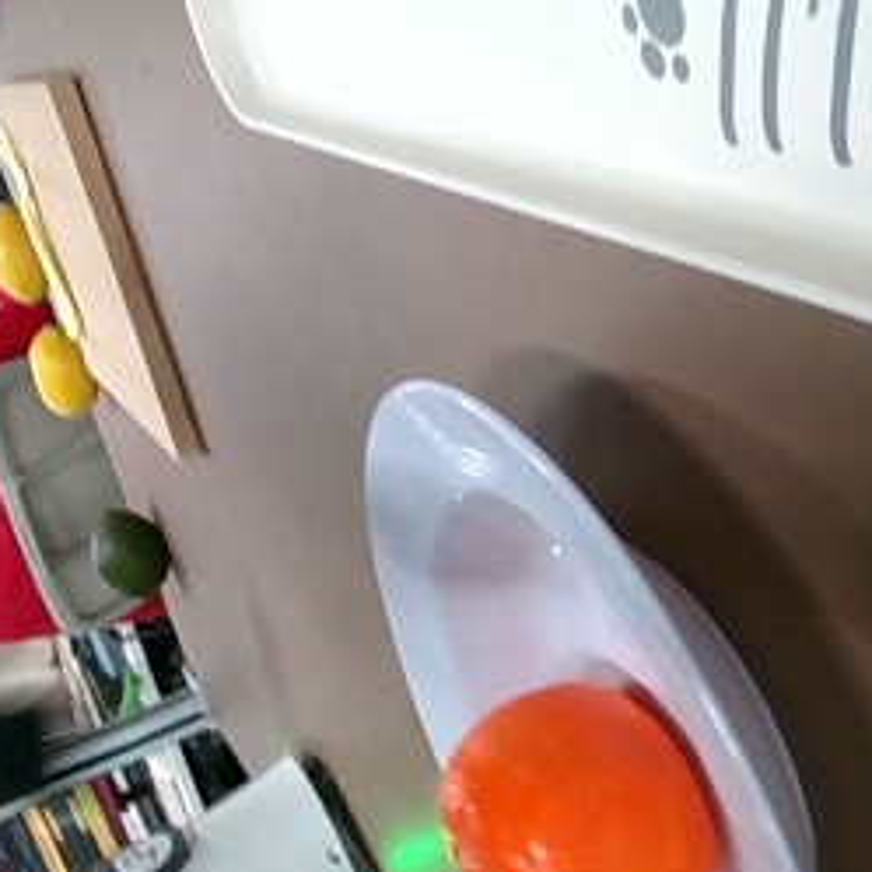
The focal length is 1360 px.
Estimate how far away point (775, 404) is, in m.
0.253
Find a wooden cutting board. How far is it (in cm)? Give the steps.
Pixel: (43, 131)
Endpoints: (25, 82), (158, 443)
Apparent size = sqrt((158 - 25)^2 + (443 - 82)^2) = 385 px
Real size: about 24.4 cm
Distance = focal length * real size / apparent size = 1360 * 24.4 / 385 = 86.2 cm
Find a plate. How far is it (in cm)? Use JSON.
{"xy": [509, 586], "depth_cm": 37.1}
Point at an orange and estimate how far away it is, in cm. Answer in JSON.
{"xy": [579, 821], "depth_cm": 30.8}
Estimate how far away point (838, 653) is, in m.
0.265
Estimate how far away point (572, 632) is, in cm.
36.0
